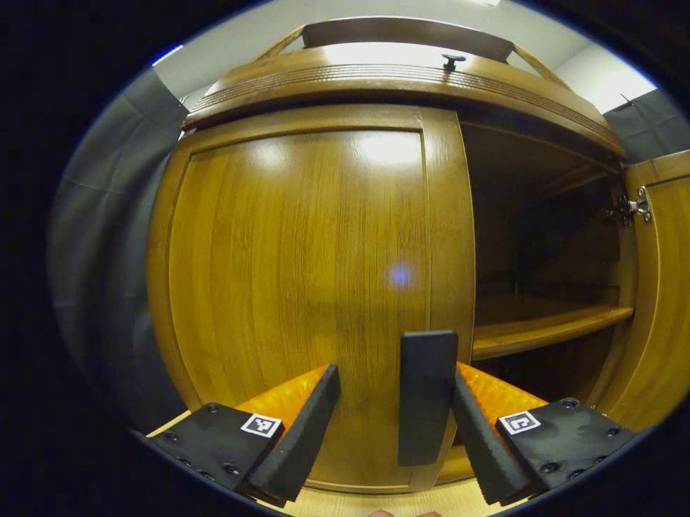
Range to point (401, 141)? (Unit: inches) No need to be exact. 6 in
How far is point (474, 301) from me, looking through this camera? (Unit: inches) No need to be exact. 5 in
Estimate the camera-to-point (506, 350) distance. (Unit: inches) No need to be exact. 6 in
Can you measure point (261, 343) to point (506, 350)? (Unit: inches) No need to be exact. 8 in
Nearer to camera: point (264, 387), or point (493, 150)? point (264, 387)
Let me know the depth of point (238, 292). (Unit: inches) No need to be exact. 6 in
